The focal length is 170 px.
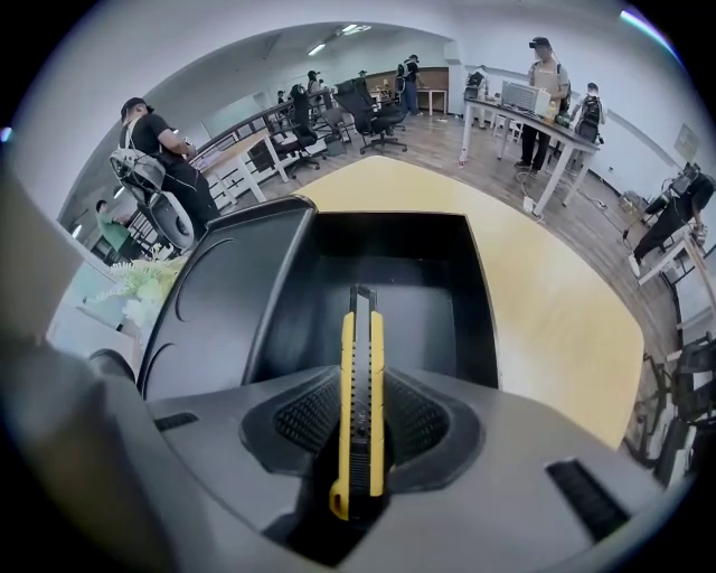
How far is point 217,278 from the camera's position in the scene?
0.349 ft

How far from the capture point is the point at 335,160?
2047mm

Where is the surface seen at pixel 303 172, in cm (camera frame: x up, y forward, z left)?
(154.7, 201.8, 81.0)

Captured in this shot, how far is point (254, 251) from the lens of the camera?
11.1 centimetres

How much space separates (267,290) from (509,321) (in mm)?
190

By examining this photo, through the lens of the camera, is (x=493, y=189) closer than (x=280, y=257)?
No

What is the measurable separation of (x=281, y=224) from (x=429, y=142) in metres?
3.004

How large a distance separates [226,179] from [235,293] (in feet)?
10.594

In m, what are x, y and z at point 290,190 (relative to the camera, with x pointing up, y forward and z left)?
(1.136, 1.795, 0.868)

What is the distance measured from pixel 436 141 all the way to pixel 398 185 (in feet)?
9.502

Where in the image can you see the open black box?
[387, 292]

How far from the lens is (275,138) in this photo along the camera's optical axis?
5.962 ft

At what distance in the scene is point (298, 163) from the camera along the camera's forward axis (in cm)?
202.1

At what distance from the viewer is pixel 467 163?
1557mm

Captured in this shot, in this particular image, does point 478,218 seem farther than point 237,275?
Yes

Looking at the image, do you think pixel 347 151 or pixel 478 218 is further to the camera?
pixel 347 151

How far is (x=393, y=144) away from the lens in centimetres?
206.9

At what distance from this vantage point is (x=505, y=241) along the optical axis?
0.528ft
